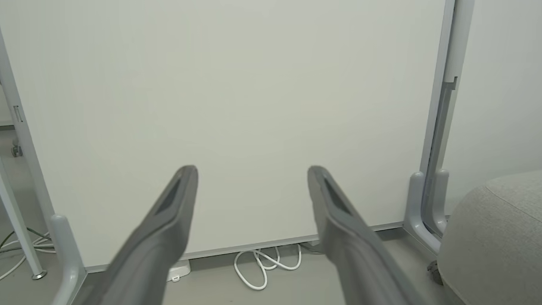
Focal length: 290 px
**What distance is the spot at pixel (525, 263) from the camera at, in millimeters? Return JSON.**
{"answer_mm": 441}

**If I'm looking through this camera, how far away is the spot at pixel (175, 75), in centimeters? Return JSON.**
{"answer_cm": 62.0}

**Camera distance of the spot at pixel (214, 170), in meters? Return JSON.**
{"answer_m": 0.714}

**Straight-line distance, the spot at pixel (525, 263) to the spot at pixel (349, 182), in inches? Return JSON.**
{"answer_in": 16.2}

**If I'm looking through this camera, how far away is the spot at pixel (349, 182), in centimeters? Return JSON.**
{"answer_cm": 80.2}

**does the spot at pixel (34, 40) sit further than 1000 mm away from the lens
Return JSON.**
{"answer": false}

